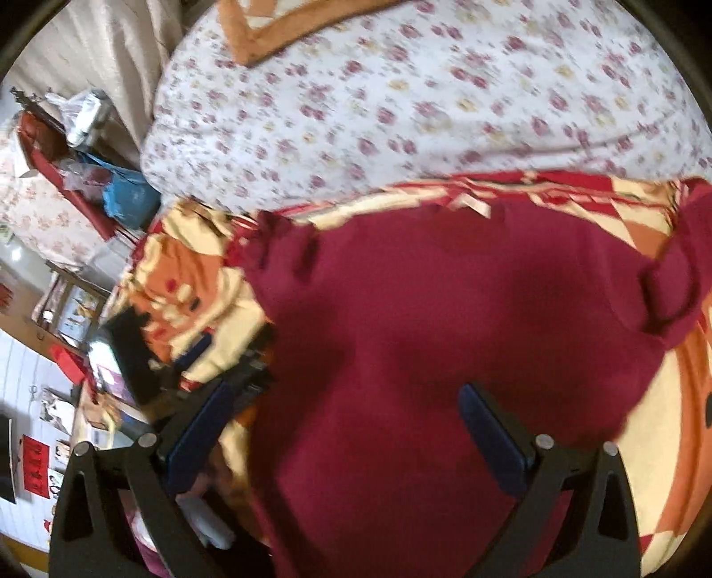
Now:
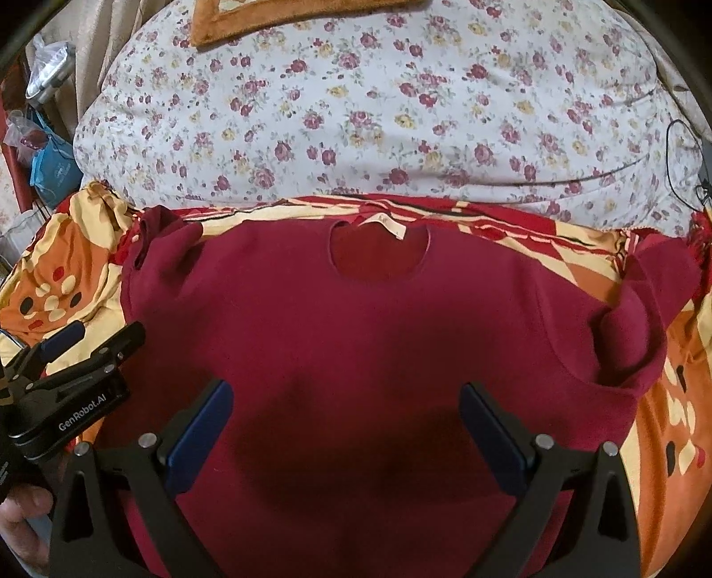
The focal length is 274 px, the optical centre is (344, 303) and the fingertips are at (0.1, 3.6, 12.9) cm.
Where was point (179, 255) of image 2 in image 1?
[300, 251]
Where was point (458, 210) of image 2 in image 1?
[528, 180]
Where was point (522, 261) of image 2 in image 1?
[583, 226]
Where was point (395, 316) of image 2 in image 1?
[488, 283]
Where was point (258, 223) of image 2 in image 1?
[365, 215]
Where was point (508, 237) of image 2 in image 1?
[572, 202]
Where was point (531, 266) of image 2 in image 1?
[591, 230]
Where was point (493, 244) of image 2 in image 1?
[559, 212]
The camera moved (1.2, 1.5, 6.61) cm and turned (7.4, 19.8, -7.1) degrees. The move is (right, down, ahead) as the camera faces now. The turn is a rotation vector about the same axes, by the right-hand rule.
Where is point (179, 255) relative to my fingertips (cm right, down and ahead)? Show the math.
Match in image 1: (300, 251)
Lens distortion: too large to triangulate
Depth ~ 25.8 cm
Right of the camera ~ -18.1 cm
Down from the camera ~ -5.3 cm
Offset = (right, down, depth) - fingertips = (-18.1, -5.3, 25.8) - (0.1, 3.6, 12.9) = (-18.2, -8.9, 12.9) cm
Between the fingers? no
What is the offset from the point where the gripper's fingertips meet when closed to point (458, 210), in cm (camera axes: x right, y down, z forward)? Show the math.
Match in image 1: (528, 180)
Lens distortion: too large to triangulate
Depth ~ 29.8 cm
Right of the camera ~ 13.9 cm
Down from the camera ~ -11.4 cm
Offset = (right, down, depth) - fingertips = (13.9, -11.4, 29.8) - (0.1, 3.6, 12.9) = (13.8, -15.0, 16.9) cm
Between the fingers? no
